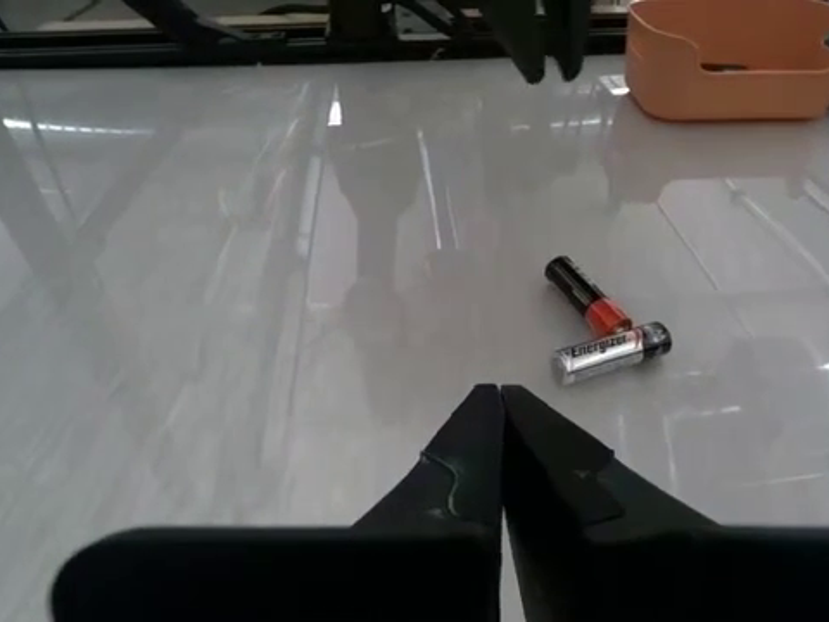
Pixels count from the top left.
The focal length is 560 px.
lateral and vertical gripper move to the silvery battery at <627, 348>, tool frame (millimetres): right by 62, down by 34
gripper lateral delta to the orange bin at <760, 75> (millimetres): right by 205
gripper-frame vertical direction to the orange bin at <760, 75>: up
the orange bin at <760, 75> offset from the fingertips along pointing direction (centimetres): 31
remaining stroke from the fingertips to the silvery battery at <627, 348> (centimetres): 11
